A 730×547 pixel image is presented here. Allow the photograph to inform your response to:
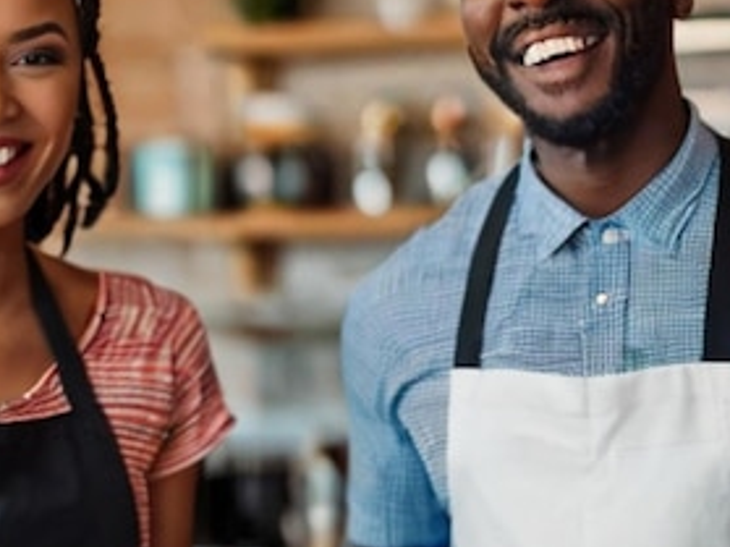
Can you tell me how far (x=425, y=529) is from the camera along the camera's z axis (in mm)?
2522

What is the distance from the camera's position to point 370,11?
17.7ft

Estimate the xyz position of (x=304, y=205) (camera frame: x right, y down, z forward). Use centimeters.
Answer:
(-14, -16, 530)

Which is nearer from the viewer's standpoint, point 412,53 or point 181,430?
point 181,430

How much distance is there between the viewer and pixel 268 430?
546cm

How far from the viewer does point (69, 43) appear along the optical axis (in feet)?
7.22

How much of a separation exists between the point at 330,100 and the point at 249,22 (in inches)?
10.8

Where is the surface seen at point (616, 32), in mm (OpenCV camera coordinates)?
(252, -242, 2299)

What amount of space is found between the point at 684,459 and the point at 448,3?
3.10m

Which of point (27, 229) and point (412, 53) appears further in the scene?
point (412, 53)

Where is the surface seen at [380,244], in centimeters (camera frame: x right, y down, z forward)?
(4, -7, 541)

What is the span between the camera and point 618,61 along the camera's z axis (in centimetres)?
231

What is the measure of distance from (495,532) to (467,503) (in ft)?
0.17

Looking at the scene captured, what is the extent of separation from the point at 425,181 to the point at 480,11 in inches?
117

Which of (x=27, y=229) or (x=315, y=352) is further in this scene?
(x=315, y=352)

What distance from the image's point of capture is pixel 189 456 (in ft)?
7.60

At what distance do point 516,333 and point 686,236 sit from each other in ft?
0.67

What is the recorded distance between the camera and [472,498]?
7.81ft

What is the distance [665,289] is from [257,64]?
3.21 metres

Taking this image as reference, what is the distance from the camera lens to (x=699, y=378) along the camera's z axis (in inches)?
89.6

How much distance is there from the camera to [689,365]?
2.29 meters
